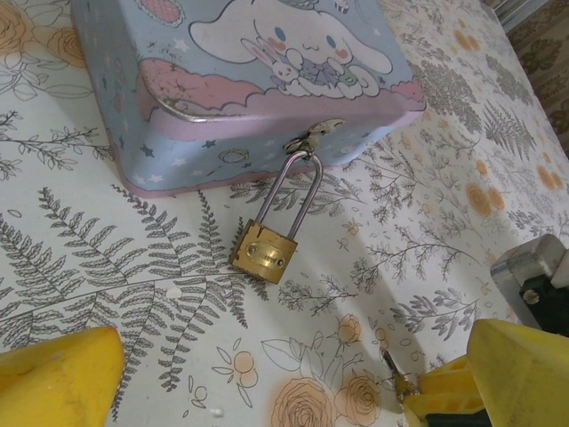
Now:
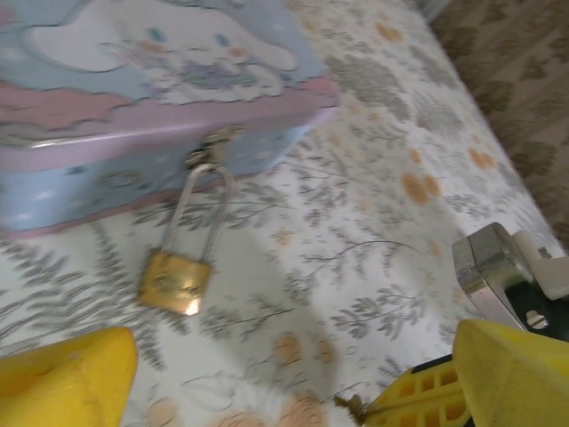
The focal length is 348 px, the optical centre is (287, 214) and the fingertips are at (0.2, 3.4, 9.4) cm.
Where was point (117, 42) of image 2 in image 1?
[252, 38]
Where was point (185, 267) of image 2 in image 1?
[274, 240]
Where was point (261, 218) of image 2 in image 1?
[336, 208]
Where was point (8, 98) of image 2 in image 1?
[180, 79]
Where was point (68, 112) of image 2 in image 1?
[218, 95]
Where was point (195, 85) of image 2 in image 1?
[309, 81]
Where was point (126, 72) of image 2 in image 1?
[258, 65]
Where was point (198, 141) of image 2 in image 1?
[305, 130]
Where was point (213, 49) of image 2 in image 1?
[324, 49]
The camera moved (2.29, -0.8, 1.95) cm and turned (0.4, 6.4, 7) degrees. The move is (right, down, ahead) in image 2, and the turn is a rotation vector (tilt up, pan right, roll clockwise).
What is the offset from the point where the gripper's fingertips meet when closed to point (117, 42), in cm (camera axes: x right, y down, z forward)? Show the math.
In image 1: (252, 38)
Lens distortion: small
Corrected for the turn = (252, 38) rotated by (-0.4, -6.4, -7) degrees = (191, 45)
Shift in x = 191 - 117 = 74 px
Pixels from centre = 191 - 287 = -96 px
Depth = (focal length * move right - pixels from centre * move ahead) / shift = (348 * 2.29 - (-96) * 1.95) / 74 = (796.92 - (-187.2)) / 74 = 984.12 / 74 = 13.3 cm
Right of the camera ~ -6.6 cm
Down from the camera ~ -6.7 cm
Offset = (right, down, depth) - fingertips = (-6.6, -6.7, 13.3) - (0.2, 3.4, 9.4) = (-6.8, -10.1, 3.9) cm
Between the fingers? no
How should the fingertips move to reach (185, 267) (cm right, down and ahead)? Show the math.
In image 1: (274, 240)
Lens distortion: small
Corrected for the turn = (274, 240) rotated by (-0.4, -6.4, -7) degrees = (238, 247)
Shift in x = 238 - 185 = 53 px
Pixels from centre = 238 - 287 = -49 px
Depth = (focal length * move right - pixels from centre * move ahead) / shift = (348 * 2.29 - (-49) * 1.95) / 53 = (796.92 - (-95.55)) / 53 = 892.47 / 53 = 16.8 cm
Right of the camera = (x - centre x) * depth / focal length = (185 - 287) * 16.8 / 348 = -4.9 cm
Down from the camera = (y - centre y) * depth / focal length = (267 - 214) * 16.8 / 348 = 2.6 cm
Offset = (right, down, depth) - fingertips = (-4.9, 2.6, 16.8) - (0.2, 3.4, 9.4) = (-5.1, -0.8, 7.4) cm
Between the fingers? no
